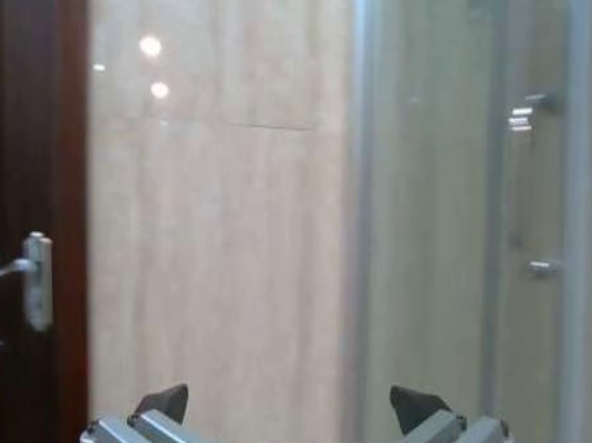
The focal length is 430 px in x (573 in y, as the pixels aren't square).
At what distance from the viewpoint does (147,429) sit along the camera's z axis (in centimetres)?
13.4

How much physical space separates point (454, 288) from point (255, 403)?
1.405 feet

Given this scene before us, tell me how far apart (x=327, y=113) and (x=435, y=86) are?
0.25 meters

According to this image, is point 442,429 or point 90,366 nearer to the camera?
point 442,429

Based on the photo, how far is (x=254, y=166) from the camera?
82.7 centimetres

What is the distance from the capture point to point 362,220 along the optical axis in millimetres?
848

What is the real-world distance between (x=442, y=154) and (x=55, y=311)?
67.3 centimetres

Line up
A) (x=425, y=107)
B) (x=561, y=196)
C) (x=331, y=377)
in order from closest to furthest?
(x=561, y=196) → (x=425, y=107) → (x=331, y=377)

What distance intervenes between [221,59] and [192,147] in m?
0.14

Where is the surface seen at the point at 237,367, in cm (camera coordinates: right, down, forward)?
(-11.5, 21.4, 81.5)

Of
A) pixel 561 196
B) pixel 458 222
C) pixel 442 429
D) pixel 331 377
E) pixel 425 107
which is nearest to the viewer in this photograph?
pixel 442 429

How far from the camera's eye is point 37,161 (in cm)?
81.1

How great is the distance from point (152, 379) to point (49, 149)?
0.40 metres

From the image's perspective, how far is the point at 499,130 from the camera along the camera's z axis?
50.2 cm

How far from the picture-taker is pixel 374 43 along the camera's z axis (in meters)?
0.85

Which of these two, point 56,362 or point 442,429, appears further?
point 56,362

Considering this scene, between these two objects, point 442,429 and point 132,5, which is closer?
point 442,429

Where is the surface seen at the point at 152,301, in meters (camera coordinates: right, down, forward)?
(-0.270, 0.111, 0.777)

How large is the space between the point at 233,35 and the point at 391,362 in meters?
0.56

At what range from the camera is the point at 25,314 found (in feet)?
2.64

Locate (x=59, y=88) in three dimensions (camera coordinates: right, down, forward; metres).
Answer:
(-0.415, -0.175, 0.730)

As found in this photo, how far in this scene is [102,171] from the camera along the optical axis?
29.86 inches

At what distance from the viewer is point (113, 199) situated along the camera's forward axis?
0.76m
